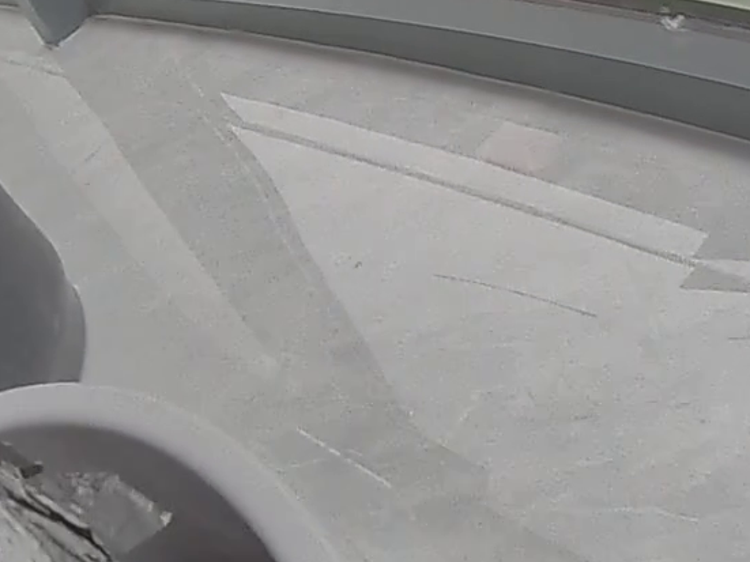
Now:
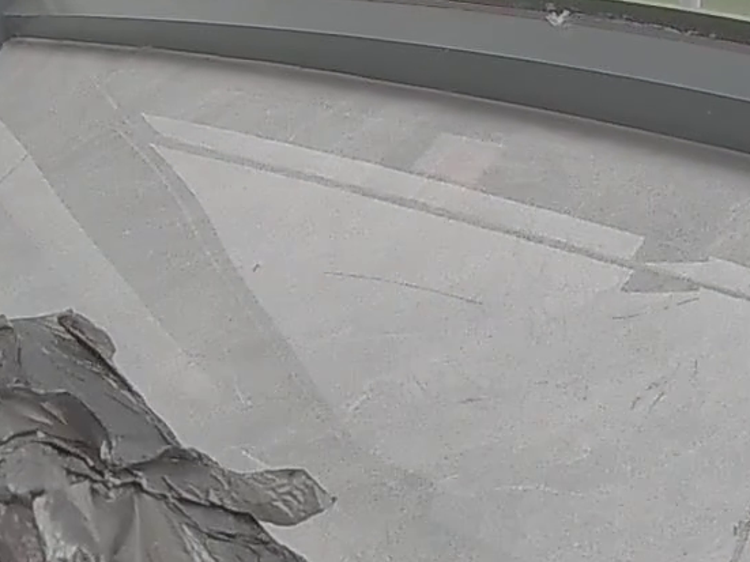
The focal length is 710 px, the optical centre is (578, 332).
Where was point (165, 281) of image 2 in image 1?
[259, 274]
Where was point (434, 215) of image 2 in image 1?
[542, 220]
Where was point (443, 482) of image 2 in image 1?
[555, 500]
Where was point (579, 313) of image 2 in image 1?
[694, 331]
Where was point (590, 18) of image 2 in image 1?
[701, 23]
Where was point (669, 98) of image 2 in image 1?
out of view
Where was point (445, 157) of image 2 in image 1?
[551, 159]
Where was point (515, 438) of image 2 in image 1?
[629, 459]
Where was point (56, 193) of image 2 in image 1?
[141, 177]
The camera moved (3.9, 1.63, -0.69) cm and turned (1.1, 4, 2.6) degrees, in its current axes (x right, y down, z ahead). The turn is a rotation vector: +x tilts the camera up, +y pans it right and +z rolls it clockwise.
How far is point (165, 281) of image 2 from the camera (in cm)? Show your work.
Match in image 1: (259, 274)
Lens distortion: too large to triangulate
Depth by eye ≈ 48.9 cm
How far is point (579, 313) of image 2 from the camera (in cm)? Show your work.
Match in image 1: (694, 331)
Lens distortion: small
Without the rotation = (694, 331) rotated by (-1.1, -4, -2.6) degrees = (644, 340)
Shift in x = 644 − 579 = 65 px
Pixels from centre = 644 − 578 = 66 px
Depth = (focal length × move right − pixels from centre × move ahead) / shift = (710 × 3.9 − 66 × (-0.69)) / 65 = (2769 − (-45.54)) / 65 = 2814.54 / 65 = 43.3 cm
